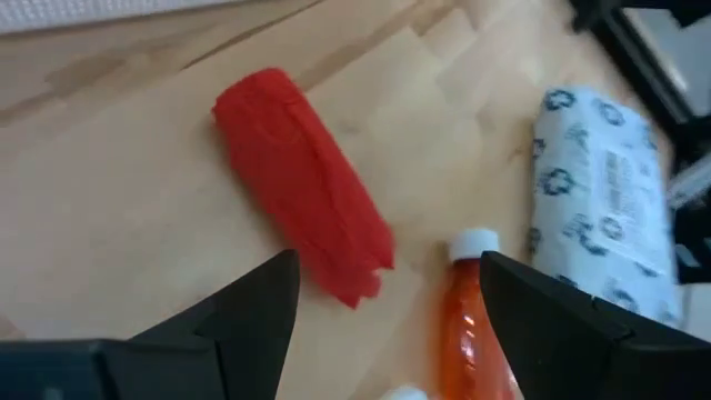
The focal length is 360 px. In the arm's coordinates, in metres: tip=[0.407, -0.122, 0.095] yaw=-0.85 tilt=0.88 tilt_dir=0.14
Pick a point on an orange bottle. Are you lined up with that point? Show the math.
Orange bottle: at (474, 372)
Where the gripper would land, going straight down: (268, 297)
Error right in the picture ≈ 0.117 m
Error up in the picture ≈ -0.041 m
Picture right, in the arm's axes = (cos(yaw), sin(yaw)) = (cos(-0.85), sin(-0.85)) = (0.660, -0.751)
Picture up, in the arm's axes = (-sin(yaw), cos(yaw)) = (0.751, 0.660)
Move = error right × picture right + error up × picture up = 0.117 × (0.660, -0.751) + (-0.041) × (0.751, 0.660) = (0.046, -0.115) m
Target = tip + move = (0.407, -0.122) + (0.046, -0.115) = (0.453, -0.237) m
Length of the move = √(0.046² + (-0.115)²) = 0.124 m
Lined up (within 0.02 m)? 0.124 ≥ 0.02, so no
